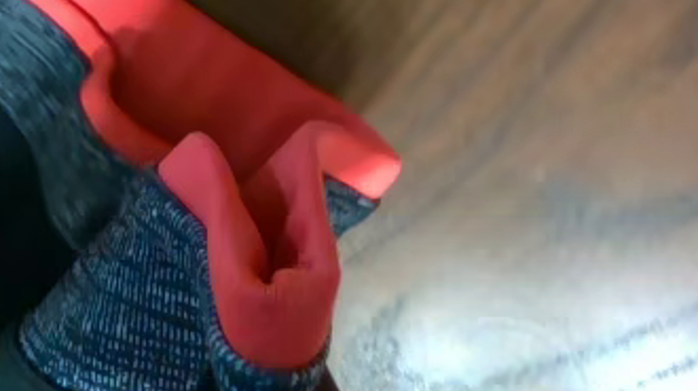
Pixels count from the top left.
the spot at pixel (650, 5) distance from the spot at pixel (686, 385) (millimeters): 105
the spot at pixel (354, 345) vs the spot at pixel (650, 5) farther: spot at pixel (354, 345)
the spot at pixel (373, 41) distance to camera (millimeters): 195
the spot at pixel (451, 187) depth (millimeters): 202
sensor-to-spot at pixel (409, 30) distance (millimeters): 193
the spot at pixel (373, 41)–the spot at pixel (354, 345) distance (millimeters): 94
